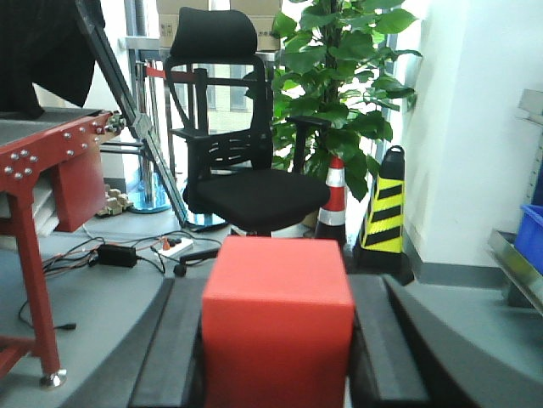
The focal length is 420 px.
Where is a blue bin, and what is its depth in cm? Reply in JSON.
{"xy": [530, 239], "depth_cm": 143.6}
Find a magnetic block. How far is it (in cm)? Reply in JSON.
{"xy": [279, 323], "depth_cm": 8.0}
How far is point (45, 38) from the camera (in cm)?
123.6
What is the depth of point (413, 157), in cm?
204.4
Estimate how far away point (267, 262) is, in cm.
9.0
